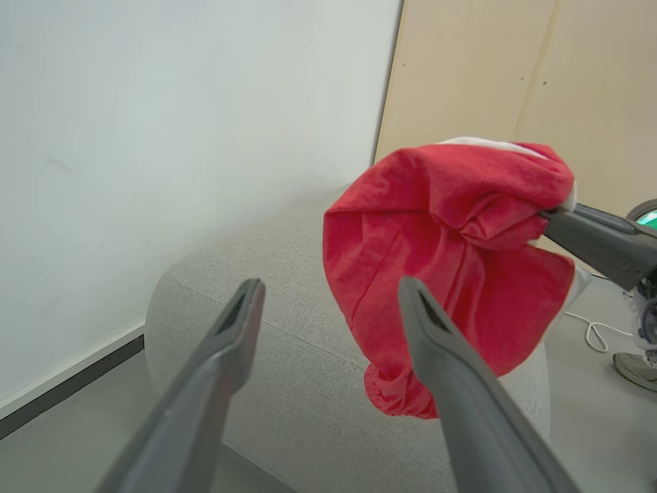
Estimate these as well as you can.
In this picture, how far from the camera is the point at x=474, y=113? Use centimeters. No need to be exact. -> approx. 137 centimeters
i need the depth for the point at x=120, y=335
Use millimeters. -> approx. 690 millimeters
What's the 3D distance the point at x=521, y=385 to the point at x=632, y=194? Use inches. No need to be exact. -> approx. 54 inches
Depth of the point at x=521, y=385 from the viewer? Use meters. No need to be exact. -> approx. 0.36 meters
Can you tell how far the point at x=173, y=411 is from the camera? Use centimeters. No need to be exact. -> approx. 6 centimeters
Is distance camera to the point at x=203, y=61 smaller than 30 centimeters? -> no
